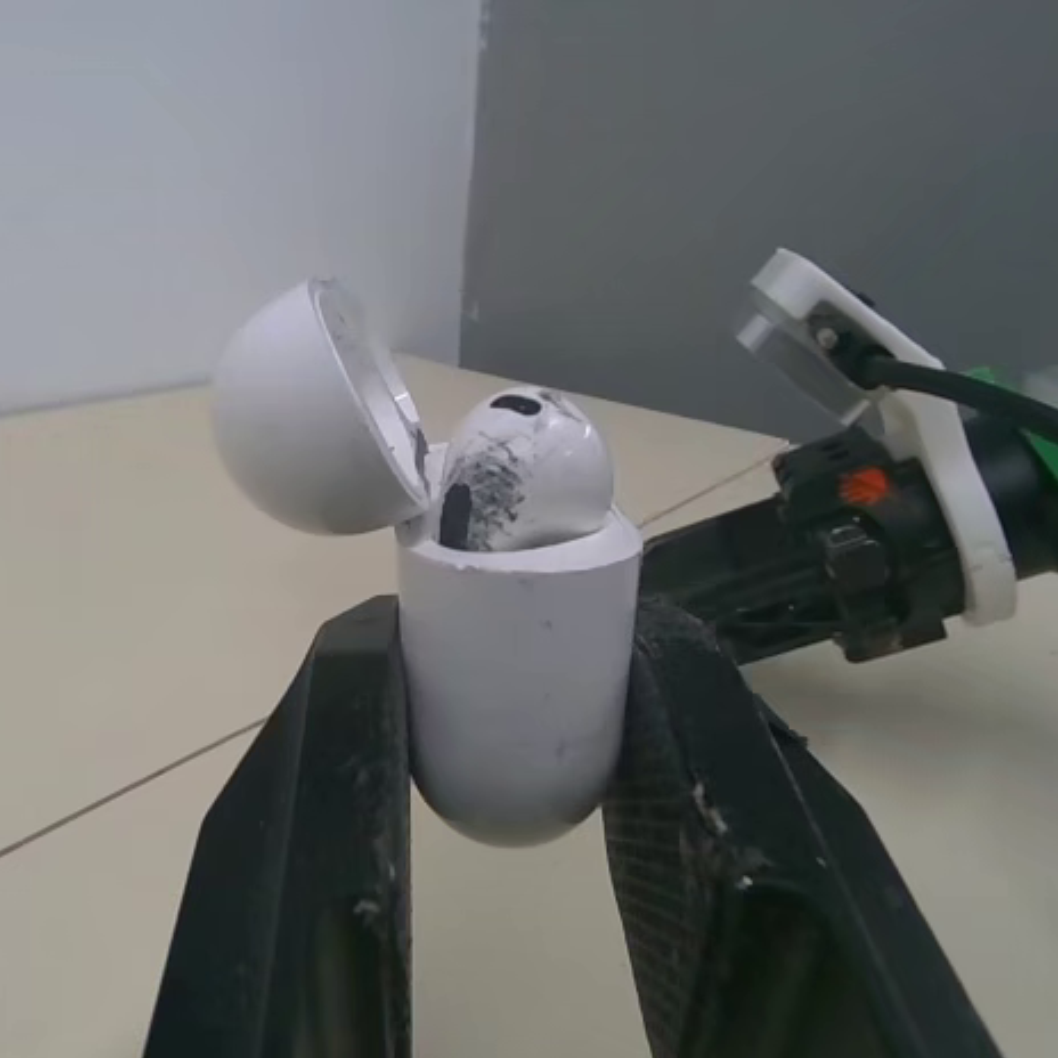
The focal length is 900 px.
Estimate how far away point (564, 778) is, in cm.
7.5
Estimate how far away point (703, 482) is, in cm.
51.9
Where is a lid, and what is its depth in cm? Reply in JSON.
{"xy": [315, 420], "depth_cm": 6.7}
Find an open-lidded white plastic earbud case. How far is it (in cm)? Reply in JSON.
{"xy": [518, 637], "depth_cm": 6.8}
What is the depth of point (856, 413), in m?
0.226
